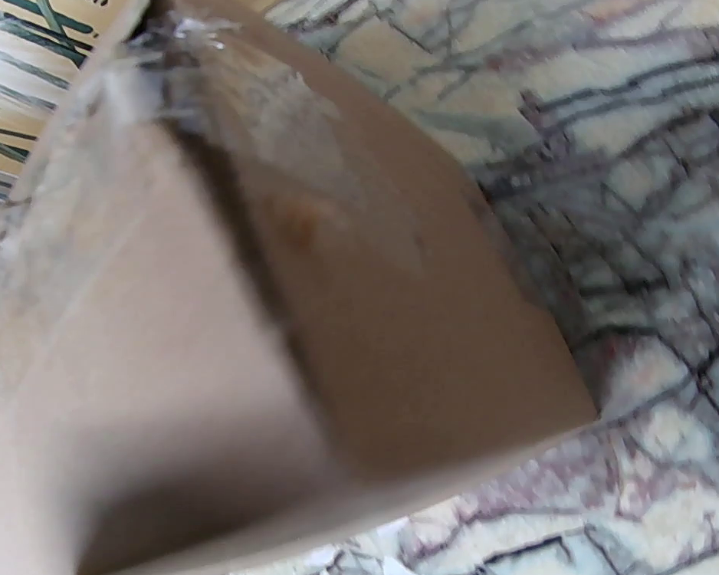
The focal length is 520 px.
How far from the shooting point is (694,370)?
0.155 m

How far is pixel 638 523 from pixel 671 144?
148 millimetres

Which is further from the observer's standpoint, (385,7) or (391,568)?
(385,7)

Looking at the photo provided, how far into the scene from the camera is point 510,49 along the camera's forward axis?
23.4cm

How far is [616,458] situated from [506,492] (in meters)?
0.049

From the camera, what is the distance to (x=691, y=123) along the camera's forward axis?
170mm

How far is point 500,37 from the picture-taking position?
23.8cm

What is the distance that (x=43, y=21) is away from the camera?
37.9 cm

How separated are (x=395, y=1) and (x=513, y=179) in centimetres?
15.9

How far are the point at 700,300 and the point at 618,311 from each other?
0.036 m

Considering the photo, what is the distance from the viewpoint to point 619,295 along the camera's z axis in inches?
7.11

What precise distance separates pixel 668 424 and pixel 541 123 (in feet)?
0.459

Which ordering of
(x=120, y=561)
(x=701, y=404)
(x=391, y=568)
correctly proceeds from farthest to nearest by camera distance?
(x=391, y=568), (x=701, y=404), (x=120, y=561)

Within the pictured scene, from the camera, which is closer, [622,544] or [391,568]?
[622,544]

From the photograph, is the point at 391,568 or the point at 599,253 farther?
the point at 391,568

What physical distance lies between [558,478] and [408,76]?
0.219m

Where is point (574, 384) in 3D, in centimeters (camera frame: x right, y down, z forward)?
(7.7, 3.3, 16.8)

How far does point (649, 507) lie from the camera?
0.499 feet

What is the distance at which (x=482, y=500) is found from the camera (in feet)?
0.640

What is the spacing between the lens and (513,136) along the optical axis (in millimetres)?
225

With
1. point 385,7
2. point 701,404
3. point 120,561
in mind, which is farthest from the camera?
point 385,7

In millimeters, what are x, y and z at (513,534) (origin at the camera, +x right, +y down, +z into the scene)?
(66, 97, 183)

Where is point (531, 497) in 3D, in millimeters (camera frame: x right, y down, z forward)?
(71, 81, 183)
